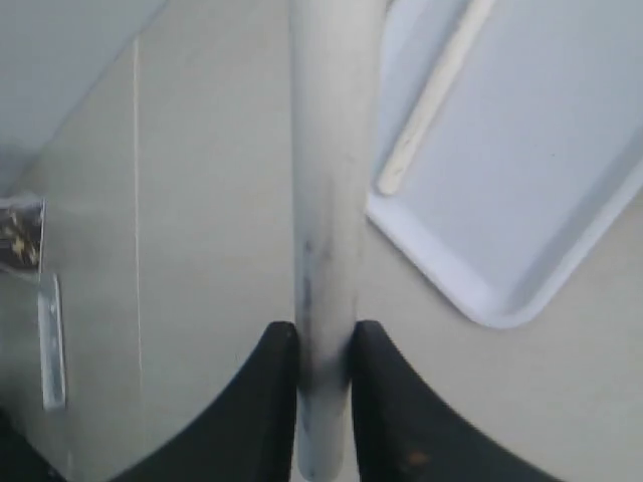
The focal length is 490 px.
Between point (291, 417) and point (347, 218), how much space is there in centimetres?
4.3

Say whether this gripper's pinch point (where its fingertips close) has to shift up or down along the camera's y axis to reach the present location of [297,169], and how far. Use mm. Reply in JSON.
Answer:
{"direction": "up", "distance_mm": 44}

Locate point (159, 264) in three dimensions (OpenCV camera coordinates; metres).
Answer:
(-0.202, 0.053, 0.623)

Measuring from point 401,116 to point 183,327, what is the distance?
37.3cm

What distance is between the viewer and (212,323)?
514 millimetres

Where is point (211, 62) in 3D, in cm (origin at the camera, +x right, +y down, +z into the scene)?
(-11.5, -16.8, 52.5)

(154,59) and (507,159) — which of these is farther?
(154,59)

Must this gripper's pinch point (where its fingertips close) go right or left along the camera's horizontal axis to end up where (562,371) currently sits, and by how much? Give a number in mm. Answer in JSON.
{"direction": "right", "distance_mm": 114}

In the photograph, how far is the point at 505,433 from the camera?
0.857 feet

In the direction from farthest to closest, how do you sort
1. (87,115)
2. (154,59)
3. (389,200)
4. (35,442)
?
(35,442)
(87,115)
(154,59)
(389,200)

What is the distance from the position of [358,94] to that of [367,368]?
0.050 meters

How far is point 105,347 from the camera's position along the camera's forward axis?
0.780 metres

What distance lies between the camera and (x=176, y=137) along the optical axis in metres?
0.590

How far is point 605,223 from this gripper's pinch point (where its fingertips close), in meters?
0.169

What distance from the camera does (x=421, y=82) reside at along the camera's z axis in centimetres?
30.9

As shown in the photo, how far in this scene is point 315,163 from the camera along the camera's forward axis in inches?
3.52

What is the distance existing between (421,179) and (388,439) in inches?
9.77

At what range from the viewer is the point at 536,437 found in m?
0.249

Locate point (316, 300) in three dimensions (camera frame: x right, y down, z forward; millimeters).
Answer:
(-1, 16, 104)

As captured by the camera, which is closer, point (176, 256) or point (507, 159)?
point (507, 159)

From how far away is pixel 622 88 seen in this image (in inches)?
8.78

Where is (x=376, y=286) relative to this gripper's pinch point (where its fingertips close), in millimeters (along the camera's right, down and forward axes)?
(36, 10, 215)

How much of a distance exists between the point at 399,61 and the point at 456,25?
48mm

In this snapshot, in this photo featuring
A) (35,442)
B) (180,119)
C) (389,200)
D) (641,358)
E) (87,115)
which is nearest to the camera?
(641,358)

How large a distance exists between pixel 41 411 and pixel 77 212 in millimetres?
522

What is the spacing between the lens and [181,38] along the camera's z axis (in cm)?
58.2
